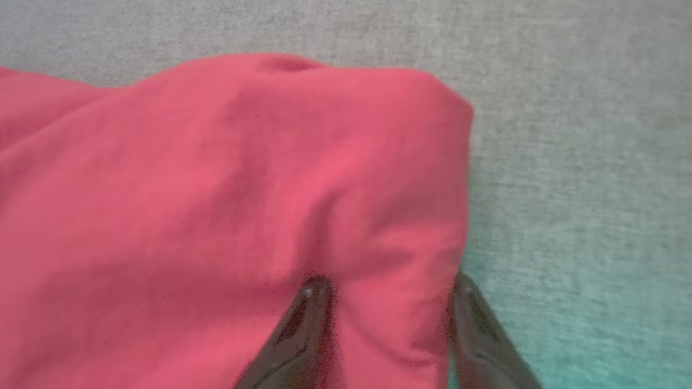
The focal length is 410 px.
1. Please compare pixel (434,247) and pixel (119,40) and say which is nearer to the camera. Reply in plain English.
Pixel (434,247), it seems.
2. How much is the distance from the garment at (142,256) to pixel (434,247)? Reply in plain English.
0.067 m or so.
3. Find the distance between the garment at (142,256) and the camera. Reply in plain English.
Roughly 0.097 m.
